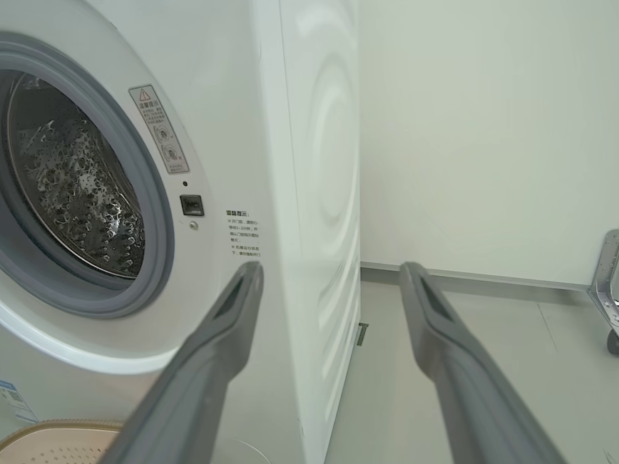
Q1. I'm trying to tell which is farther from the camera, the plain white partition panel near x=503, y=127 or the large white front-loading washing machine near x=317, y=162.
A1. plain white partition panel

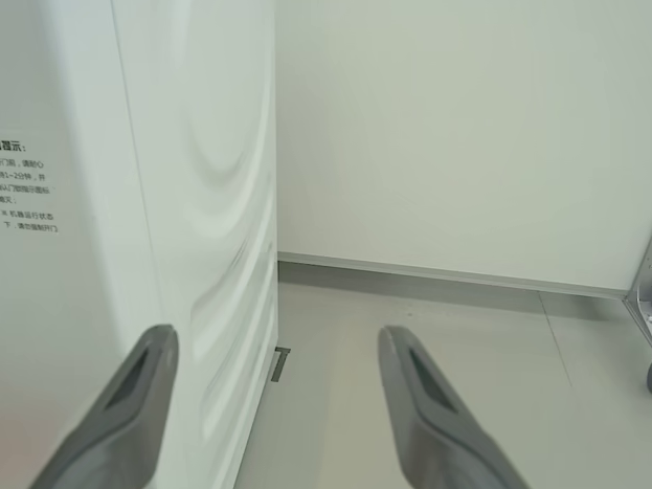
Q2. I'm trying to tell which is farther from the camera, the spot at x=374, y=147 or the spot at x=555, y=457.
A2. spot at x=374, y=147

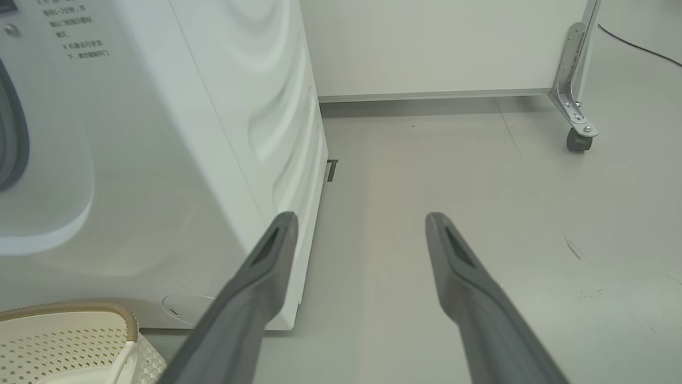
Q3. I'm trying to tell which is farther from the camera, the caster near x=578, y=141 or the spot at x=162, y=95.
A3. caster near x=578, y=141

